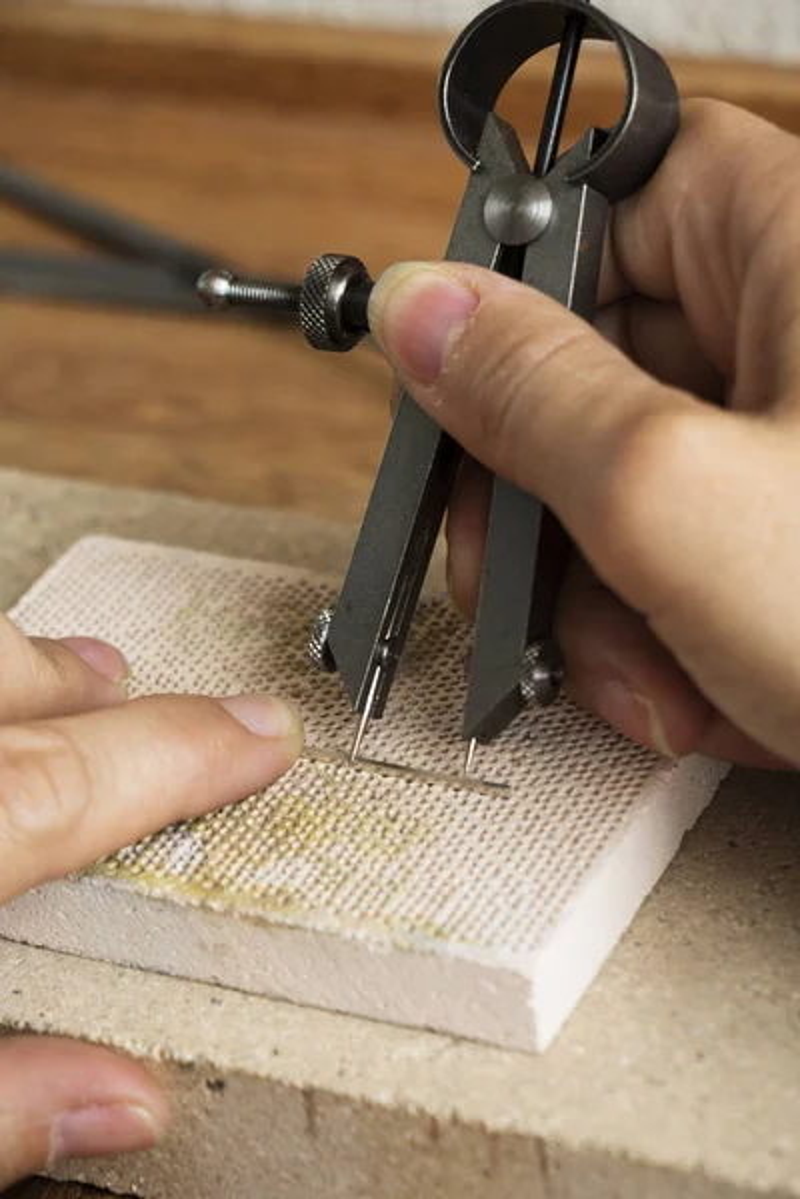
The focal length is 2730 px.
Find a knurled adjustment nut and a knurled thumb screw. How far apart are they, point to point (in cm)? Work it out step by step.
Knurled adjustment nut: pixel (331, 302), depth ≈ 38.2 cm
Knurled thumb screw: pixel (305, 300), depth ≈ 38.4 cm
Offset in the image plane ≈ 0.4 cm
Depth offset = 38.4 − 38.2 = 0.2 cm
Straight-line distance = √(offset in the image plane² + depth offset²) = √(0.4² + 0.2²) = 0.4 cm
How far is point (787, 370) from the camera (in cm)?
36.3
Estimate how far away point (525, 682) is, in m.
0.37
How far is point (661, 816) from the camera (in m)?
0.39
